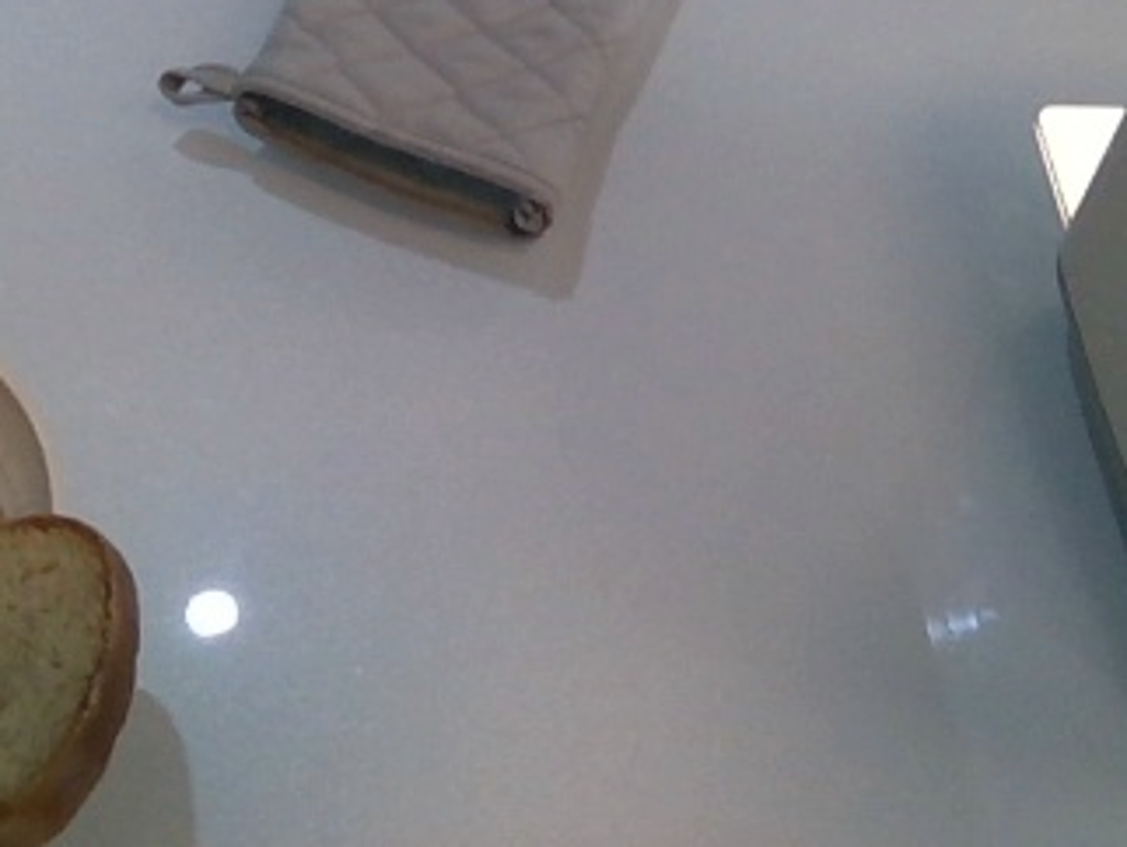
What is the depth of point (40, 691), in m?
0.37
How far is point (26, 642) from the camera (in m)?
0.38
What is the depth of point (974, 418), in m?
0.53
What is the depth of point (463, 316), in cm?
56.8
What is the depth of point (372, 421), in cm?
51.5
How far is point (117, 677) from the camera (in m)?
0.37
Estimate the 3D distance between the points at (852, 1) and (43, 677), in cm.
51.5
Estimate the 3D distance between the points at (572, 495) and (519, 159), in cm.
14.1
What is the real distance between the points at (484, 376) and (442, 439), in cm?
2.9
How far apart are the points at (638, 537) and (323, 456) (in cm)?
11.9
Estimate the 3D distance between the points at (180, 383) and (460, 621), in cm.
15.2
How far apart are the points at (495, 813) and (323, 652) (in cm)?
7.6
